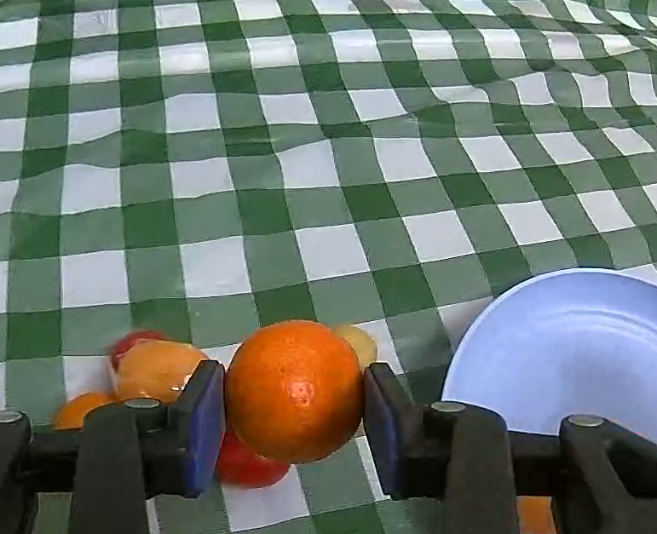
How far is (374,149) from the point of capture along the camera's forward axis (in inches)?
15.24

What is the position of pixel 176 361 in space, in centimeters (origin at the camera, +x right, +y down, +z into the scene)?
(-5.7, 3.6, 23.3)

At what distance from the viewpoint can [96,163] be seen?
1.138 ft

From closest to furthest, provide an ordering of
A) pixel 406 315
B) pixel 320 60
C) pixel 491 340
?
pixel 491 340 → pixel 406 315 → pixel 320 60

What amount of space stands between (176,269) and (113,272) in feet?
0.106

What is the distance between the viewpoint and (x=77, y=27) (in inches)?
16.78

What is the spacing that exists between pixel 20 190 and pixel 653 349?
0.366 metres

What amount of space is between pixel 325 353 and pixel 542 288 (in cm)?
20.2

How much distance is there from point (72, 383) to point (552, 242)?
10.80 inches

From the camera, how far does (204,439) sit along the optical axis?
11.2 centimetres

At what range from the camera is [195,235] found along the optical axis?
1.081ft

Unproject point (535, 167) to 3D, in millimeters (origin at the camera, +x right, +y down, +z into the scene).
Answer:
(138, -64, 401)

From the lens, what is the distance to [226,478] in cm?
25.0

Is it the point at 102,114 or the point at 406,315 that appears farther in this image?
the point at 102,114

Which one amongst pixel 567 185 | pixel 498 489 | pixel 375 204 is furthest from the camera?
pixel 567 185

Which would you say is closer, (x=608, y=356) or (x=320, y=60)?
(x=608, y=356)

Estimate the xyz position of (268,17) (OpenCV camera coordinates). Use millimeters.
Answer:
(-45, -190, 457)

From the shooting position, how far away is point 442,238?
0.353 m

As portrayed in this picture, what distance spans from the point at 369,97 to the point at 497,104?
0.094 meters

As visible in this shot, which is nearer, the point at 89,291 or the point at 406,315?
the point at 89,291

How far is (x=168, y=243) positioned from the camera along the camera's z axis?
12.75 inches

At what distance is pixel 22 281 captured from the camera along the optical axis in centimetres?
29.3

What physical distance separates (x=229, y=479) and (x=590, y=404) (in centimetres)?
18.0
